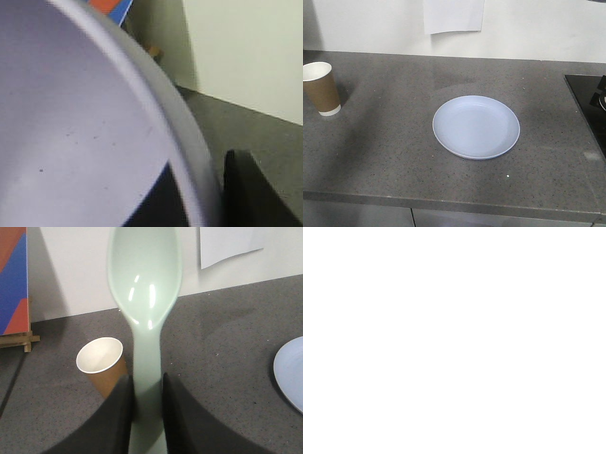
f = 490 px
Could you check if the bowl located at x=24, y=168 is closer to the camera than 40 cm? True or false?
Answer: True.
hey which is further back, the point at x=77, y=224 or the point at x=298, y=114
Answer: The point at x=298, y=114.
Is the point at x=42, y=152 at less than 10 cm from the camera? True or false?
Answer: False.
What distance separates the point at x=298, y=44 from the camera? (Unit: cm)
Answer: 80.3 cm.
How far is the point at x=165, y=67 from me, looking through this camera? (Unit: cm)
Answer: 120.4 cm.
